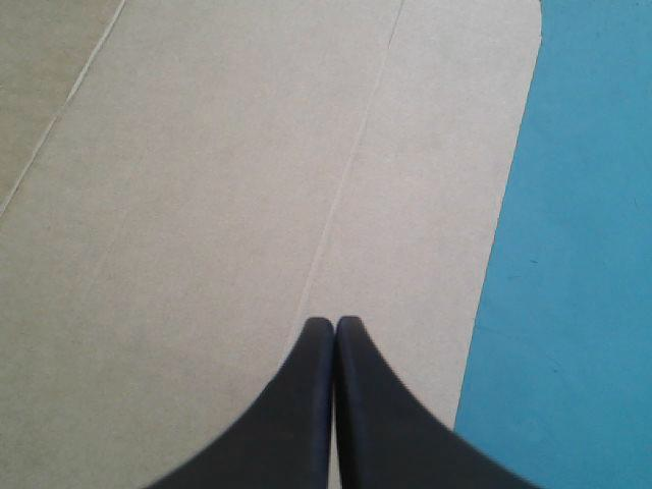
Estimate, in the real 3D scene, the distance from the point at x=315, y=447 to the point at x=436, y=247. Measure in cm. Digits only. 25.3
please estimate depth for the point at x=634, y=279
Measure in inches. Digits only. 12.2
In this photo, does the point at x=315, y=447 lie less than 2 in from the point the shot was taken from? No.
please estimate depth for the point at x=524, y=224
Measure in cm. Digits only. 31.7
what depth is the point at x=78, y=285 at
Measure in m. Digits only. 0.292
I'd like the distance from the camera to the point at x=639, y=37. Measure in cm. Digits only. 36.1
